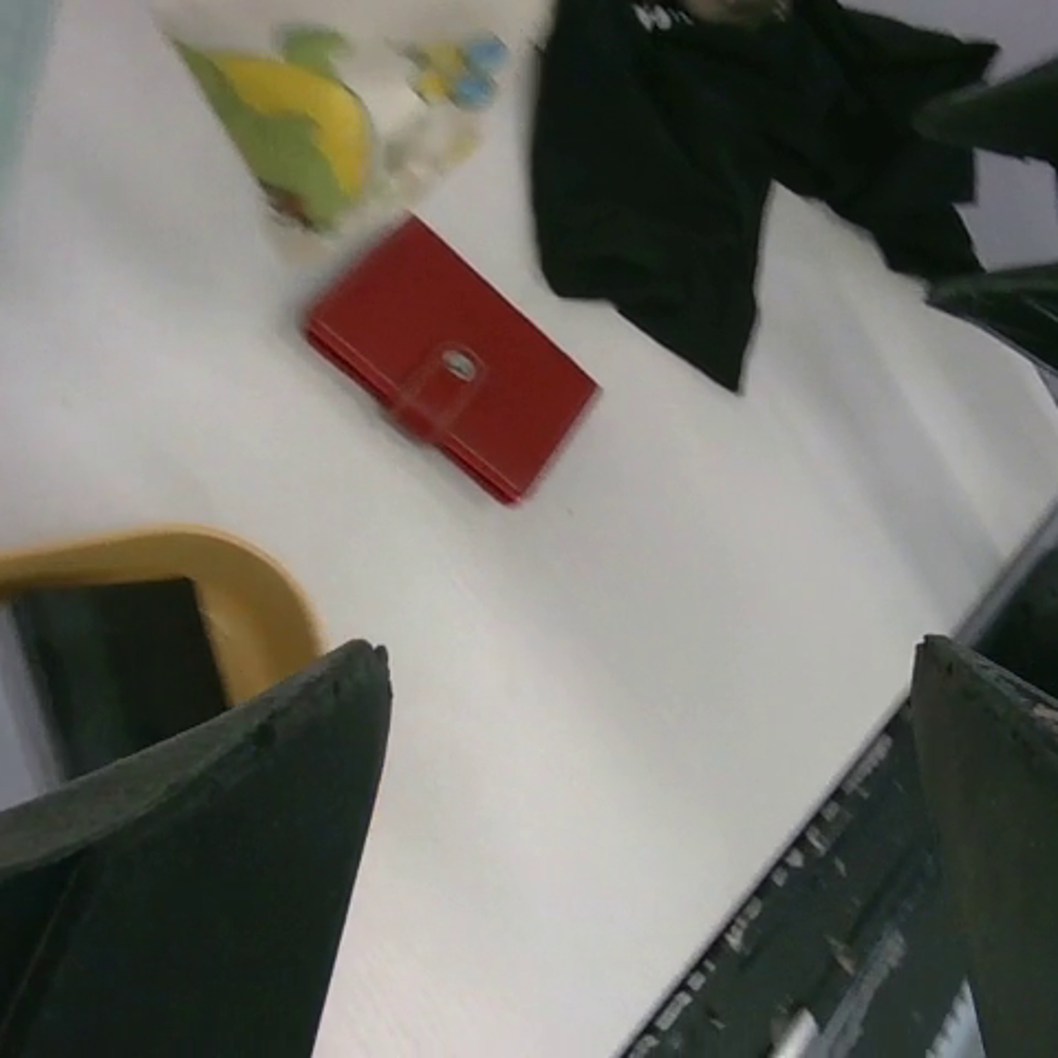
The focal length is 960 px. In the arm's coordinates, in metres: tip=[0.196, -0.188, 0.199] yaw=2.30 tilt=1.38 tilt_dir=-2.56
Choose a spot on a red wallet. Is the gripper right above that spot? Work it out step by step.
Red wallet: at (413, 325)
Going straight down, the gripper lands at: (277, 816)
Gap right in the picture ≈ 0.015 m
Gap up in the picture ≈ 0.177 m
Picture right, in the arm's axes = (cos(yaw), sin(yaw)) = (cos(2.30), sin(2.30)) = (-0.666, 0.746)
Picture up, in the arm's axes = (-sin(yaw), cos(yaw)) = (-0.746, -0.666)
Move = gap right × picture right + gap up × picture up = 0.015 × (-0.666, 0.746) + 0.177 × (-0.746, -0.666) = (-0.142, -0.107) m
New position = tip + move = (0.196, -0.188) + (-0.142, -0.107) = (0.054, -0.295) m
Length of the move = √((-0.142)² + (-0.107)²) = 0.178 m
Lined up (within 0.02 m)? 0.178 ≥ 0.02, so no
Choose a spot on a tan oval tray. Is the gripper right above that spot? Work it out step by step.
Tan oval tray: at (256, 616)
Going straight down, the gripper lands at: (277, 816)
Gap right in the picture ≈ -0.021 m
Gap up in the picture ≈ 0.054 m
Picture right, in the arm's axes = (cos(yaw), sin(yaw)) = (cos(2.30), sin(2.30)) = (-0.666, 0.746)
Picture up, in the arm's axes = (-sin(yaw), cos(yaw)) = (-0.746, -0.666)
Move = gap right × picture right + gap up × picture up = -0.021 × (-0.666, 0.746) + 0.054 × (-0.746, -0.666) = (-0.026, -0.052) m
New position = tip + move = (0.196, -0.188) + (-0.026, -0.052) = (0.170, -0.240) m
Length of the move = √((-0.026)² + (-0.052)²) = 0.058 m
Lined up (within 0.02 m)? 0.058 ≥ 0.02, so no
